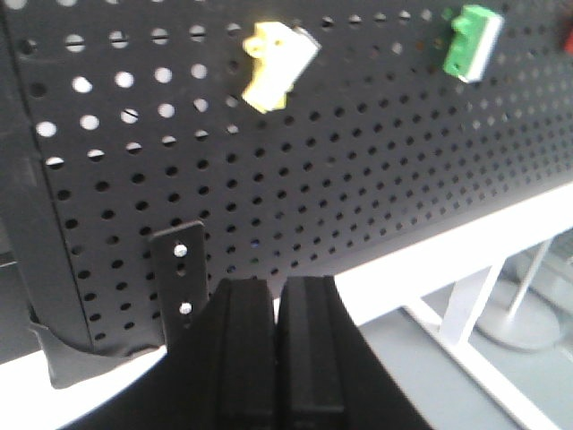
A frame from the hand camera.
- estimated depth of pixel [142, 108]: 19.1 centimetres
- pixel [457, 332] depth: 127.5 centimetres
- camera range to pixel [350, 55]: 23.0 centimetres
- lens-to-pixel [338, 161] distance: 26.7 centimetres
- pixel [158, 246] depth value: 23.1 centimetres
- pixel [385, 309] or pixel [232, 280] farther away: Pixel [385, 309]
